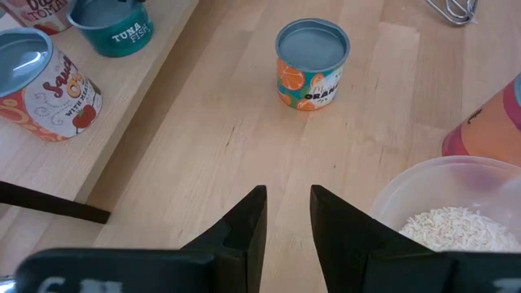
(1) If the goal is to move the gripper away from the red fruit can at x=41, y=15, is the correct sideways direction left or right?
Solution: Right
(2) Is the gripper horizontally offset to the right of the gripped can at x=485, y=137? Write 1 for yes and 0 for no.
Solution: 0
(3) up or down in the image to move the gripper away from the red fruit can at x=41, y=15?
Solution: Down
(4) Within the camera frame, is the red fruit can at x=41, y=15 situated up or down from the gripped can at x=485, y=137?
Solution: Up
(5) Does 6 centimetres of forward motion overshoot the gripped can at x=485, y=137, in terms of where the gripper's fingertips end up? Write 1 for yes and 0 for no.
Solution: 0
